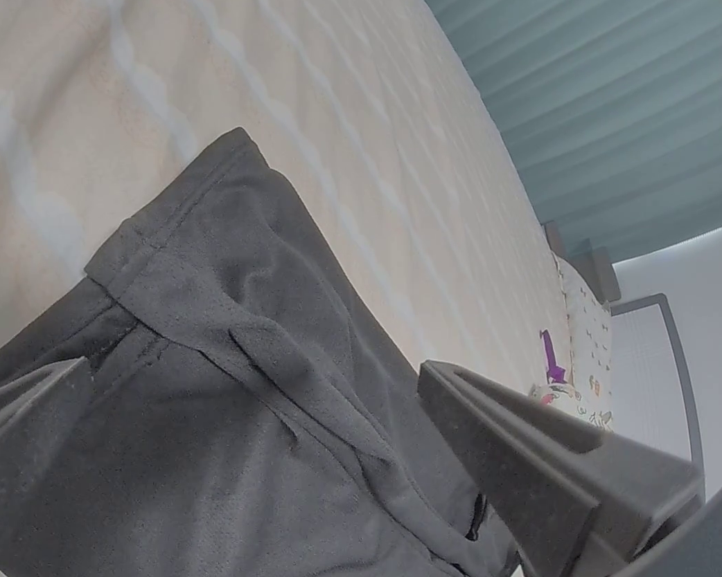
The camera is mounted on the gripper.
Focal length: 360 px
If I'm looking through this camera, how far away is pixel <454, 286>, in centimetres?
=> About 40.0 centimetres from the camera.
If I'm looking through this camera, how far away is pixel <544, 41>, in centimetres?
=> About 118.4 centimetres from the camera.
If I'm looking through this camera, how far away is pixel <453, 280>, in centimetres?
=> About 40.1 centimetres from the camera.
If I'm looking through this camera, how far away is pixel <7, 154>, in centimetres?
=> About 7.7 centimetres from the camera.
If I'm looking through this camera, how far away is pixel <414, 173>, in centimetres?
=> About 37.1 centimetres from the camera.
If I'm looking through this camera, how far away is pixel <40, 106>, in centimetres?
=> About 8.6 centimetres from the camera.
